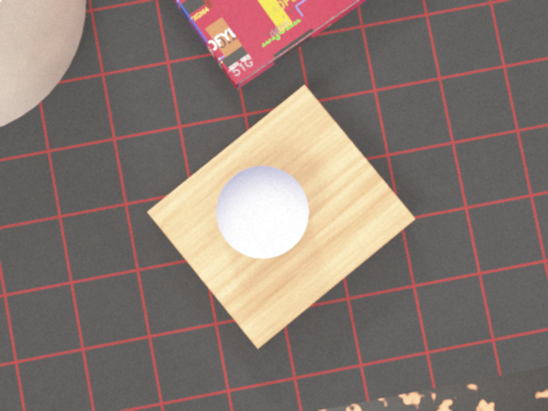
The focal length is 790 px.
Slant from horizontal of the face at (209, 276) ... 0 deg
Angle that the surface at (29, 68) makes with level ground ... 85 deg
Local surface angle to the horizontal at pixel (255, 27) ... 0 deg
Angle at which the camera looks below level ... 86 deg
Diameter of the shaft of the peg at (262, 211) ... 45 millimeters
